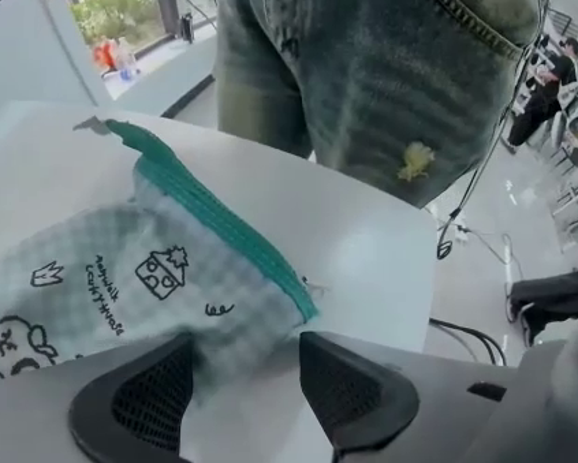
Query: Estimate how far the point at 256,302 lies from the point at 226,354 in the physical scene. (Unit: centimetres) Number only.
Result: 2.9
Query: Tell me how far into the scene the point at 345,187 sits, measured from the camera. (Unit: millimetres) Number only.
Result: 168
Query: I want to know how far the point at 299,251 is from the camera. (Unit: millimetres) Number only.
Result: 141
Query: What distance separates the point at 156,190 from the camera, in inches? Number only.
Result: 3.5
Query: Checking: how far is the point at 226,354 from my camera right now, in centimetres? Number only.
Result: 8.5
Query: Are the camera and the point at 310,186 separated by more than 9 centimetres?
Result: Yes
